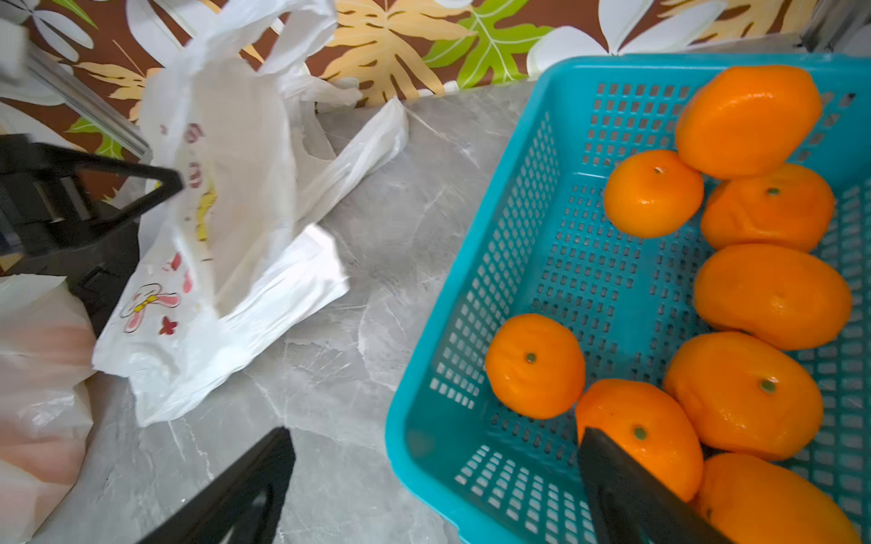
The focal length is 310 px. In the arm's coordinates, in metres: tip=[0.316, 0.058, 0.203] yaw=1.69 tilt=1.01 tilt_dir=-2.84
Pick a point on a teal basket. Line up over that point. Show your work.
Teal basket: at (545, 259)
Spot straight below the gripper: (494, 454)
Error right in the picture ≈ 0.064 m
Error up in the picture ≈ 0.164 m
Picture right, in the arm's axes = (cos(yaw), sin(yaw)) = (cos(1.69), sin(1.69)) = (-0.119, 0.993)
Picture up, in the arm's axes = (-sin(yaw), cos(yaw)) = (-0.993, -0.119)
Move = error right * picture right + error up * picture up = 0.064 * (-0.119, 0.993) + 0.164 * (-0.993, -0.119) = (-0.170, 0.044) m
New position = tip + move = (0.316, 0.058) + (-0.170, 0.044) = (0.146, 0.102) m
Distance to move = sqrt((-0.170)^2 + 0.044^2) = 0.176 m
Lined up to begin with (within 0.02 m)? 0.176 >= 0.02, so no
